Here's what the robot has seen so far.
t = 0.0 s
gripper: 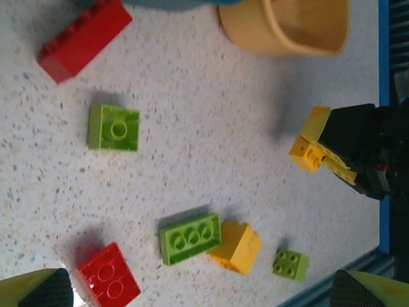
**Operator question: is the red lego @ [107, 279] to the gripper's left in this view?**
Yes.

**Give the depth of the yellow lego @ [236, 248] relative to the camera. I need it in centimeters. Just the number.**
32.1

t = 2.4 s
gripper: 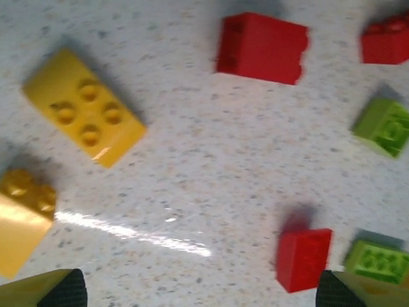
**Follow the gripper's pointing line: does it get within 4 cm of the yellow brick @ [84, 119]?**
No.

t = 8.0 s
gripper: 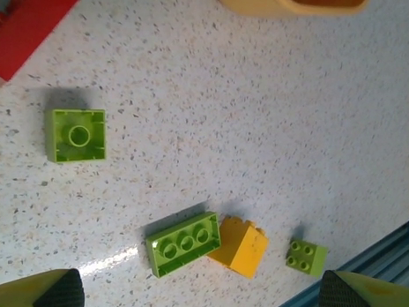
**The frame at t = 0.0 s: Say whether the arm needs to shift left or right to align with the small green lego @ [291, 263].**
right

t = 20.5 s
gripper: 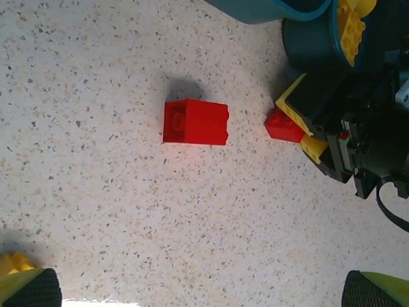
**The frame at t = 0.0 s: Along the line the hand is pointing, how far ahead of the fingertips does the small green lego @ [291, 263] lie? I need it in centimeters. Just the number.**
23.5

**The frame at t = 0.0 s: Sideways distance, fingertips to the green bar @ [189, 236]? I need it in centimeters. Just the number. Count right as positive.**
-1.0

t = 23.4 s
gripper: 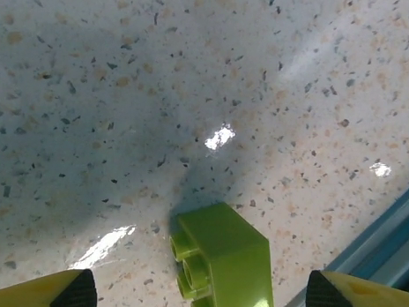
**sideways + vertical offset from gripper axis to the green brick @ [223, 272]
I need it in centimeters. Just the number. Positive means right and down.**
(0.6, 0.0)

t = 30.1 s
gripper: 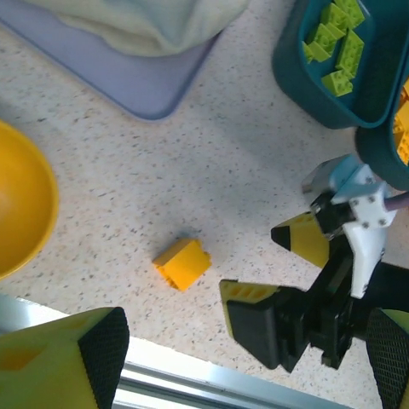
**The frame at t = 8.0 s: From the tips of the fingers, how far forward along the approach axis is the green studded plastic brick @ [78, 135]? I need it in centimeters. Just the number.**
12.5

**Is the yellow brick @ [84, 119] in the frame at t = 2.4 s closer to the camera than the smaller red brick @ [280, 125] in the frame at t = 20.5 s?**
Yes.

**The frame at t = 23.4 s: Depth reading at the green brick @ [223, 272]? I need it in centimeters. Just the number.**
9.7

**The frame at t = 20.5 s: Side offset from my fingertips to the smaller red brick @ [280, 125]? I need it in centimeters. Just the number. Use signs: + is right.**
7.4

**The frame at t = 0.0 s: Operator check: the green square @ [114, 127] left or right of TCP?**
left

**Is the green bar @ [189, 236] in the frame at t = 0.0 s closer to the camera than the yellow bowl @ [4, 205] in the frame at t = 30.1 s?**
No.

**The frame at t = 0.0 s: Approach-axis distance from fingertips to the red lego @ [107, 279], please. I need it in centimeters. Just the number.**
11.1

